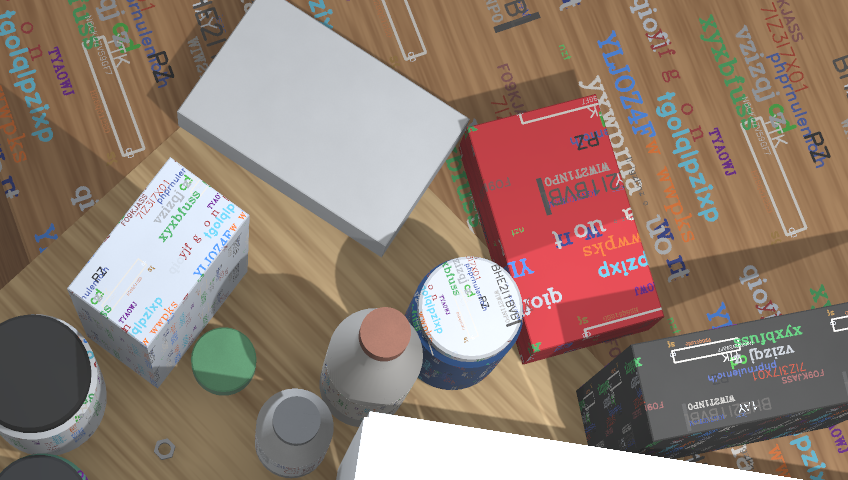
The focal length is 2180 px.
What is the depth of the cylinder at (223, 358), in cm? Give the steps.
Physical span ≈ 4.6 cm
Edge pixels: (223, 327), (223, 395)
Span in pixels = 395 − 327 = 68 px
Distance = focal length × physical span ÷ span in pixels = 2180 × 4.6 ÷ 68 = 147.5 cm
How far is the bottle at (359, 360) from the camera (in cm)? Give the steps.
Physical span ≈ 5.8 cm
Edge pixels: (329, 345), (411, 387)
Span in pixels = √((411 − 329)² + (387 − 345)²) = 92 px
Distance = focal length × physical span ÷ span in pixels = 2180 × 5.8 ÷ 92 = 137.4 cm
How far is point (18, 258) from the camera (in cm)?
226.8
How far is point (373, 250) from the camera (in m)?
1.520
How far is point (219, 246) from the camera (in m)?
1.325
